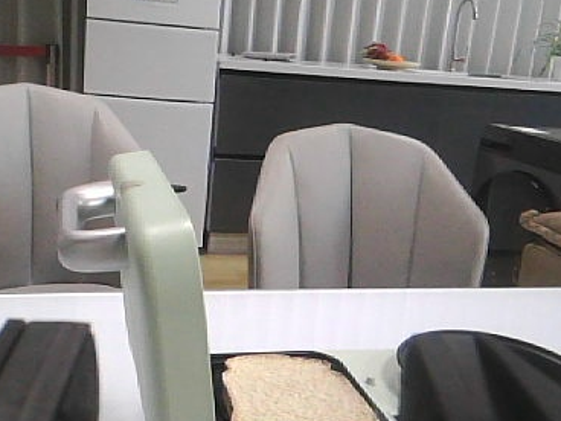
Looking at this photo, what's the depth of point x=326, y=205? Give it in feet.
Answer:
about 4.9 feet
How much deeper does point x=311, y=369 sit in the image than point x=76, y=238? Give it in feet.
Answer:
about 0.7 feet
How far are point x=87, y=240 and point x=368, y=279 from each other? Give it in feet.
Answer:
about 3.8 feet
Is point x=334, y=286 set back farther from the camera than point x=87, y=240?
Answer:
yes
How far is point x=311, y=369 to point x=326, y=205? Give it in feet.
Answer:
about 2.9 feet
Estimate how far from the lens point x=368, y=279 is. Give it in feet.
Answer:
about 5.0 feet
what is distance of point x=298, y=237 to the camera
Give it in feet.
Answer:
about 4.8 feet
